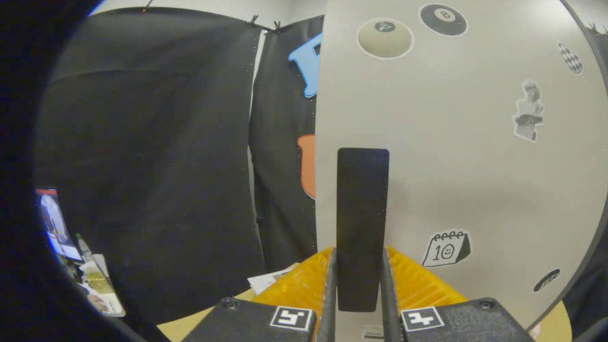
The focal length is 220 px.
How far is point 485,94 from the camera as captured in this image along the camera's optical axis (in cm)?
12.3

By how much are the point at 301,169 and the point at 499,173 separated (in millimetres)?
884

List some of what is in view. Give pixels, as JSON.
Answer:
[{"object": "pale tabletop", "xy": [186, 325]}]

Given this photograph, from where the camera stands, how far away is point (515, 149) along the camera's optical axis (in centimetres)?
11.9

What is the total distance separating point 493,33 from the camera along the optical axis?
106 mm

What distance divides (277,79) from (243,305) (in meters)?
1.139

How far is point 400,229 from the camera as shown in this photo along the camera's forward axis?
0.512ft

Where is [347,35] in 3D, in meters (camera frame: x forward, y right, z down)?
(0.150, 0.028, -0.126)

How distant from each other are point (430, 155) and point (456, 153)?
21 millimetres

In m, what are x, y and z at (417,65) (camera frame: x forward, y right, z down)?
(0.137, 0.081, -0.094)

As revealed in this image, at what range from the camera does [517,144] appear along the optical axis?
0.387 feet

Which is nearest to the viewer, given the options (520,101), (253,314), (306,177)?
(253,314)

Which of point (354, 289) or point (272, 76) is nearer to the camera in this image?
point (354, 289)

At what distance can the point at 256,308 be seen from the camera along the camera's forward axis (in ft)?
0.220

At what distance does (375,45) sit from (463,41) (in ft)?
0.253

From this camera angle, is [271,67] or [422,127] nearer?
[422,127]

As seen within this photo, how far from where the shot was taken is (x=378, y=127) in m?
0.153

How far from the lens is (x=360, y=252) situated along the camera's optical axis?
12.7cm
